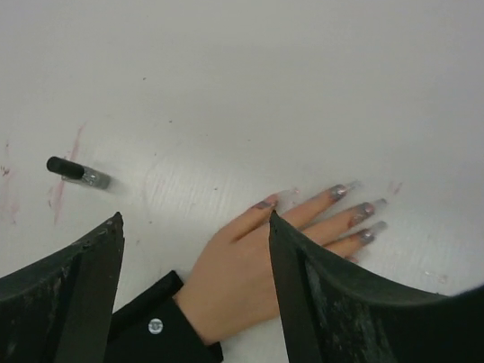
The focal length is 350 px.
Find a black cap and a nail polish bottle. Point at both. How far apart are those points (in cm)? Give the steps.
Black cap: pixel (58, 166), depth: about 31.3 cm
Nail polish bottle: pixel (75, 173), depth: about 32.9 cm
Gap in the image plane: about 1.0 cm
Depth gap = 32.9 - 31.3 = 1.6 cm
Distance = sqrt(gap in the image plane^2 + depth gap^2) = sqrt(1.0^2 + 1.6^2) = 1.9 cm
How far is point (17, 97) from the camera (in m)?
0.418
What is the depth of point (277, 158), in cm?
32.9
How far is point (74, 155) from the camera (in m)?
0.384
